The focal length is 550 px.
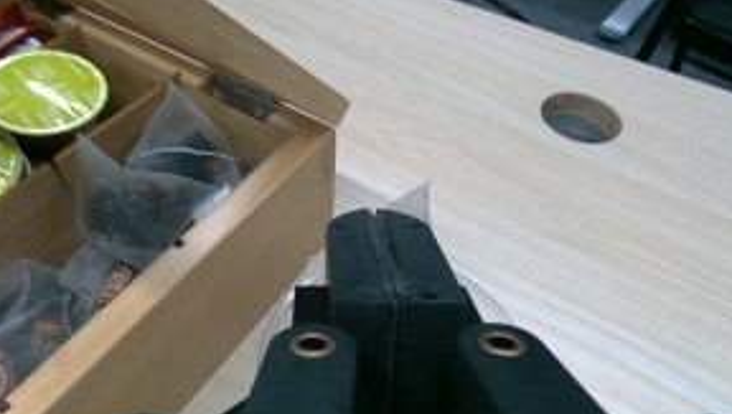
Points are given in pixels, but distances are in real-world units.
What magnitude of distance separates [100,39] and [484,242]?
0.710 ft

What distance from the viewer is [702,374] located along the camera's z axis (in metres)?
0.251

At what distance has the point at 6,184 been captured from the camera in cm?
21.2

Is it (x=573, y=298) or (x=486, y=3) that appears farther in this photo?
(x=486, y=3)

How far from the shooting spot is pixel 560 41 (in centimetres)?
42.2

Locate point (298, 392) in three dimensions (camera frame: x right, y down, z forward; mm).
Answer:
(-8, 21, 62)

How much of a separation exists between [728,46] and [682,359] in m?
0.816

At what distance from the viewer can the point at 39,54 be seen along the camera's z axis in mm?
243

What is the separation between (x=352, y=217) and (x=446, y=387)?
50 millimetres

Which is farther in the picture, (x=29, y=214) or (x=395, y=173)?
(x=395, y=173)

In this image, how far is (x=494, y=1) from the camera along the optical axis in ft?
5.620

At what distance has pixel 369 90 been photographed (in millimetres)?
367

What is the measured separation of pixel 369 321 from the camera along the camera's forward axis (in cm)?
8.0

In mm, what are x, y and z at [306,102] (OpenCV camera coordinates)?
(-23, -39, 206)

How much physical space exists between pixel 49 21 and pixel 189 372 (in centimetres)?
19.7

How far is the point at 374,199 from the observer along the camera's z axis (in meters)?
0.306

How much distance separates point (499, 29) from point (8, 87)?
13.14 inches

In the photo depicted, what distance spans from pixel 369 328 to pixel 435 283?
0.013 m

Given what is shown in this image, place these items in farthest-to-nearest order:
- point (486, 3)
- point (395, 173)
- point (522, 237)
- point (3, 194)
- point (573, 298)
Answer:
point (486, 3) → point (395, 173) → point (522, 237) → point (573, 298) → point (3, 194)

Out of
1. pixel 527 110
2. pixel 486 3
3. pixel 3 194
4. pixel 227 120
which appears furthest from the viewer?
pixel 486 3

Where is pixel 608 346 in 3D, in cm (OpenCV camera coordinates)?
(10.9, 6.3, 25.6)

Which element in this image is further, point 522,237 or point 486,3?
point 486,3

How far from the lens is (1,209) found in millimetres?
192
